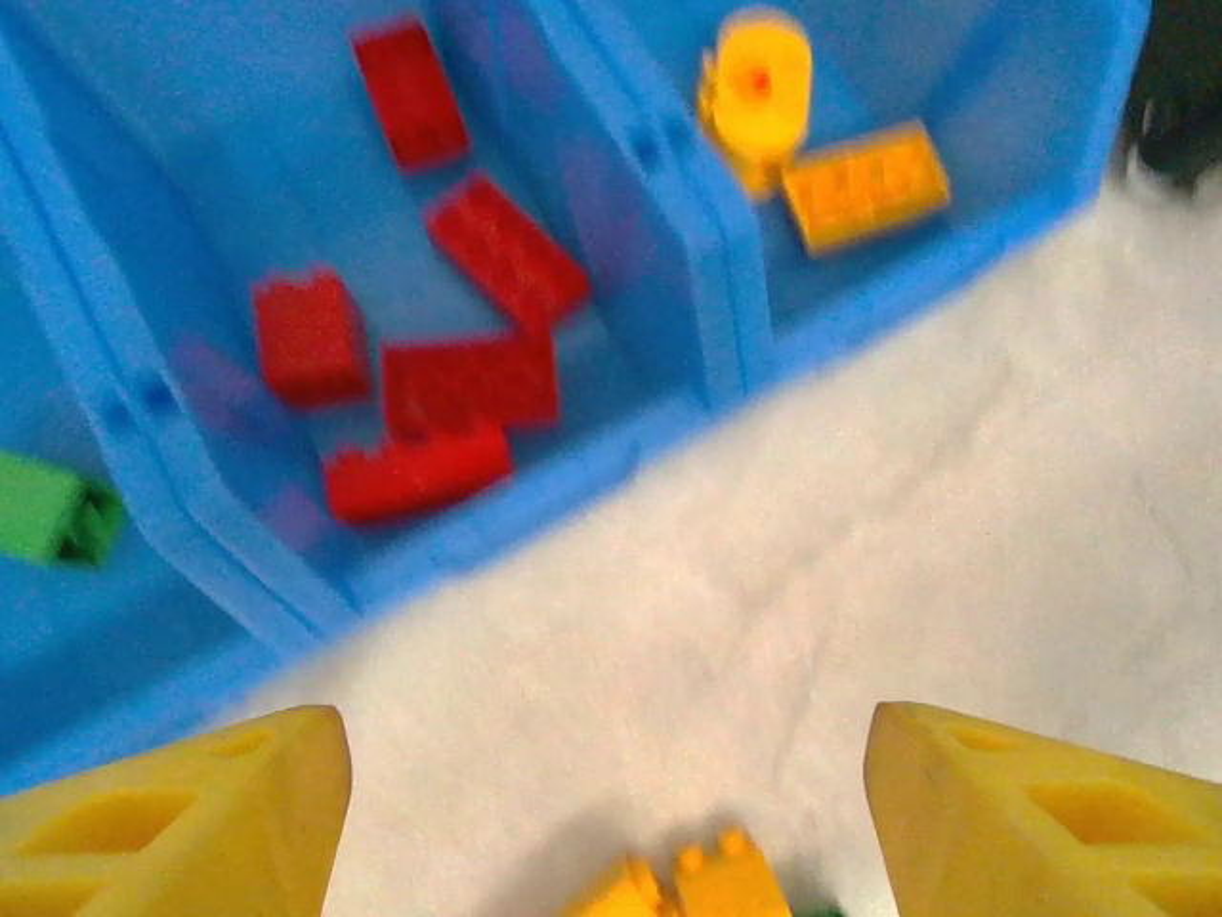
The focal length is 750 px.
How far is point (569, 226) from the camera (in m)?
0.288
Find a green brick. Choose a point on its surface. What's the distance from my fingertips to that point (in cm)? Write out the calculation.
Where the fingertips would meet: at (606, 744), depth ≈ 9.3 cm
Green brick: at (48, 512), depth ≈ 25.3 cm
Ahead = object depth - fingertip depth = 25.3 - 9.3 = 16.0 cm
Right of the fingertips ≈ -18.9 cm
Down from the fingertips ≈ -1.7 cm
Straight-line distance = √(ahead² + right² + down²) = √(16.0² + (-18.9)² + (-1.7)²) = 24.8 cm
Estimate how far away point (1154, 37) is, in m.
0.303
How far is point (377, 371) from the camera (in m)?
0.298
